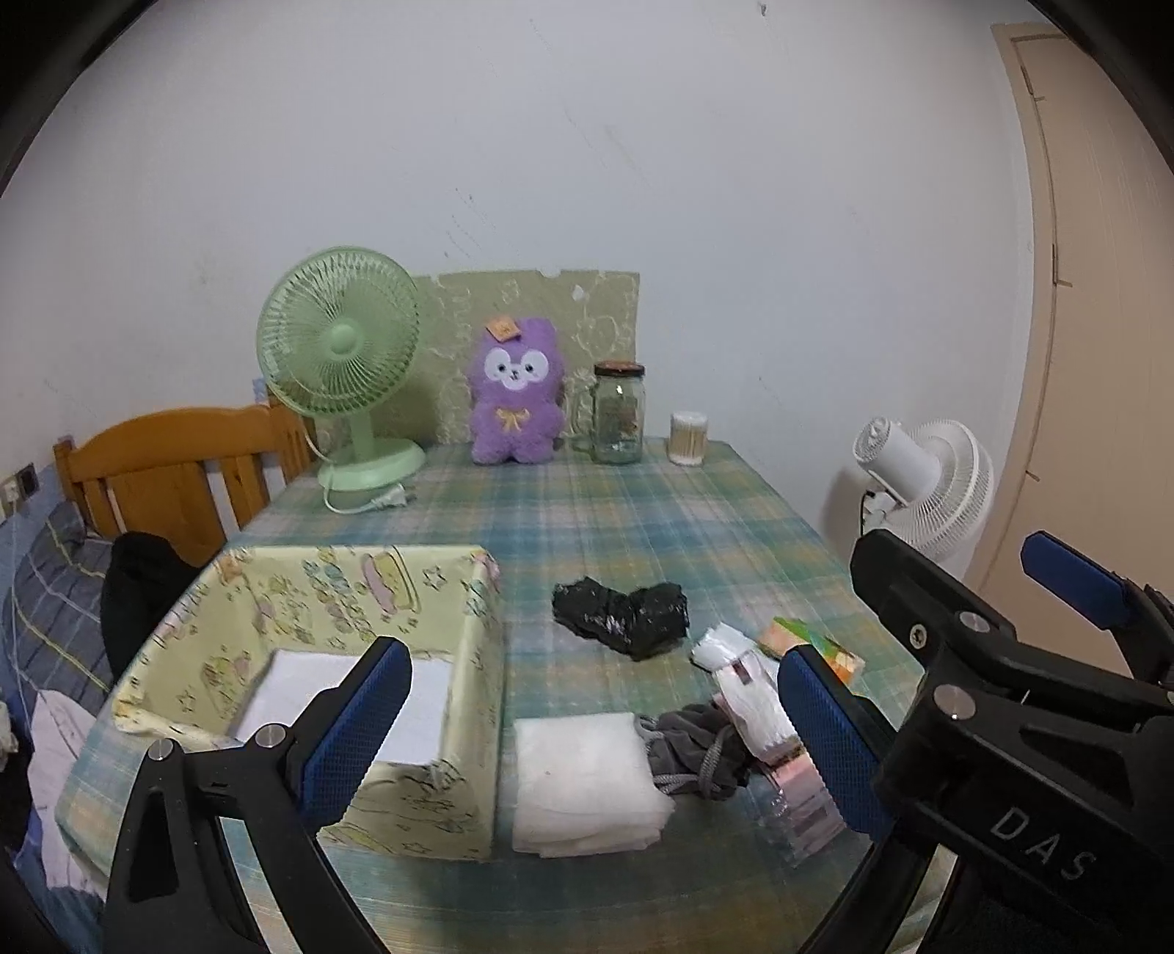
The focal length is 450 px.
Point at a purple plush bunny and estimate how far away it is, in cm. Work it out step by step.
Pixel: (515, 379)
Endpoints: (471, 391), (558, 389)
Apparent size = √((558 − 471)² + (391 − 389)²) = 87 px
Physical size ≈ 12.6 cm
Distance from the camera = focal length × physical size ÷ apparent size = 450 × 12.6 ÷ 87 = 65.2 cm
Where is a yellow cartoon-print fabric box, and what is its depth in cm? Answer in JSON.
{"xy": [258, 601], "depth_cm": 25.4}
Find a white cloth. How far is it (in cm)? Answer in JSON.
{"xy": [588, 796], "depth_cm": 18.7}
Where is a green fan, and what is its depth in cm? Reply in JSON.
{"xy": [340, 323], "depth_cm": 43.0}
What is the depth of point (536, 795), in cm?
18.9
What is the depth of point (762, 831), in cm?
18.8
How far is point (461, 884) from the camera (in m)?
0.158
